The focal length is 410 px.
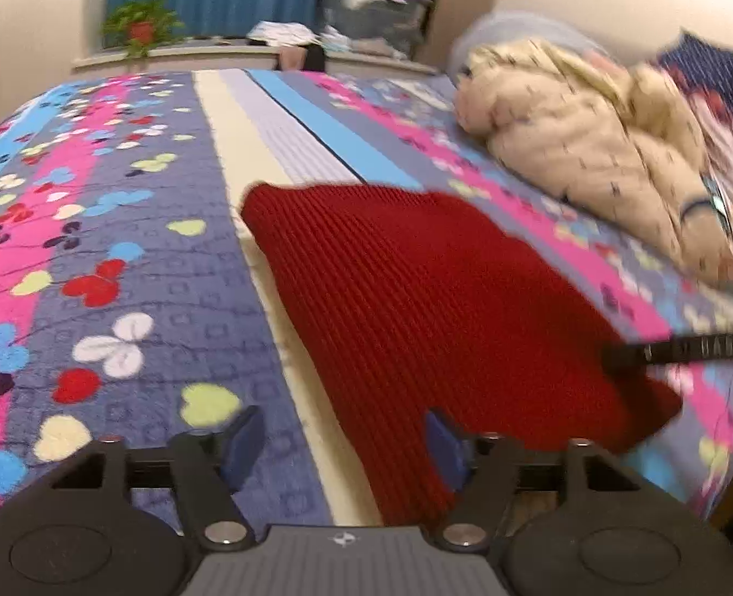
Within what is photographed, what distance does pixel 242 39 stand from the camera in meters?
1.922

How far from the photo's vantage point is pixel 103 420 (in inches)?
8.37

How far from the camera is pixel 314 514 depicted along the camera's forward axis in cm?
20.4

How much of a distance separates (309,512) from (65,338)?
230mm

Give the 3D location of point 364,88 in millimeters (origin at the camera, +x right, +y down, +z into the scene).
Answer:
(1, -759, 1332)

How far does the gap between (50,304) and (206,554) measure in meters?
0.338

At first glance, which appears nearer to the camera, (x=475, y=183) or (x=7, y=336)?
(x=7, y=336)

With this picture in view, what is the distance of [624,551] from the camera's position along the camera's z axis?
0.047 metres

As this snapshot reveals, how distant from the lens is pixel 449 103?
138.5 cm

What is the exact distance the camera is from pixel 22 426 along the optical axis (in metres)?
0.186

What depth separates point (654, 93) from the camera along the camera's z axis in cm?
64.1

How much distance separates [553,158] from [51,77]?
2077 millimetres

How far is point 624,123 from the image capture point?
0.724 m

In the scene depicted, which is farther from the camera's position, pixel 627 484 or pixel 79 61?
pixel 79 61

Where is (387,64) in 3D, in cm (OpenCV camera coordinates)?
(12.6, -128.2, 196.5)

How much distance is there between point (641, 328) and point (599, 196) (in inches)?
15.01

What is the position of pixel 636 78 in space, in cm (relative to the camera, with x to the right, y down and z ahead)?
(61.0, -49.6, 66.0)

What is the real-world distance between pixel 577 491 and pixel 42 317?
0.373 meters

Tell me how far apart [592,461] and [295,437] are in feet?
0.643

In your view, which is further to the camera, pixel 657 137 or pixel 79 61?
pixel 79 61

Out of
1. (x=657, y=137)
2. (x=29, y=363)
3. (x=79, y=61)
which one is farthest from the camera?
(x=79, y=61)

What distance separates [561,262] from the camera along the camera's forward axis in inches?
20.53

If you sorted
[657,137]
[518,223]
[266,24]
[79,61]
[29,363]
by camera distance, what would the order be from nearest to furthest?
1. [29,363]
2. [518,223]
3. [657,137]
4. [79,61]
5. [266,24]
